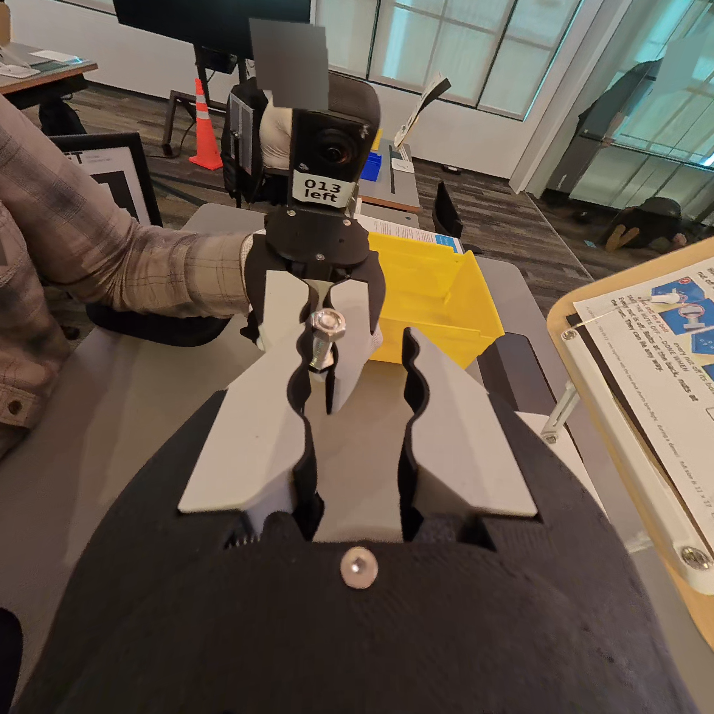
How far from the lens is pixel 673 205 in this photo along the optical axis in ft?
12.42

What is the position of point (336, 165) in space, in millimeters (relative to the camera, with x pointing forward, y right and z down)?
(182, -13, -114)

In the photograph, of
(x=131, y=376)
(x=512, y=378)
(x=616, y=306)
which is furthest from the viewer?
(x=512, y=378)

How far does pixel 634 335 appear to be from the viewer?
28.5 cm

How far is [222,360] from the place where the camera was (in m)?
0.42

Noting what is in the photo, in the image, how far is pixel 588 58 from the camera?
11.734ft

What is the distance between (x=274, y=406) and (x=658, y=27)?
5.93 metres

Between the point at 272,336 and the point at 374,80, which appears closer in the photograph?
the point at 272,336

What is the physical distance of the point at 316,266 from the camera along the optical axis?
8.14 inches

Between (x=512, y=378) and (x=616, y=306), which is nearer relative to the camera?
(x=616, y=306)

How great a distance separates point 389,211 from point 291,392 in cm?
198.6

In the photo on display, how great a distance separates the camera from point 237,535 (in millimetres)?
61

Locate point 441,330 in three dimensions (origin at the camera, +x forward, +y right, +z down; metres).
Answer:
(0.405, 0.112, -0.036)

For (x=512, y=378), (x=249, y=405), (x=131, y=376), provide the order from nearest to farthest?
(x=249, y=405), (x=131, y=376), (x=512, y=378)

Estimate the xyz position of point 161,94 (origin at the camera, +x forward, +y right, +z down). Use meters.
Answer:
(4.001, -2.563, -3.436)

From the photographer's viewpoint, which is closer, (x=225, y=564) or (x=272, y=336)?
(x=225, y=564)

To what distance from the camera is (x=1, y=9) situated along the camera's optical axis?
1.74m

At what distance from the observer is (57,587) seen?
0.25 metres

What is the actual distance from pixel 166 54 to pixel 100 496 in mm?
5419

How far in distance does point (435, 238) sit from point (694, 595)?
746 millimetres

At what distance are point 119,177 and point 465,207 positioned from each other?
13.227 ft

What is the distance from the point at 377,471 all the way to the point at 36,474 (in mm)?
346

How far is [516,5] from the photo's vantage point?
11.528 feet
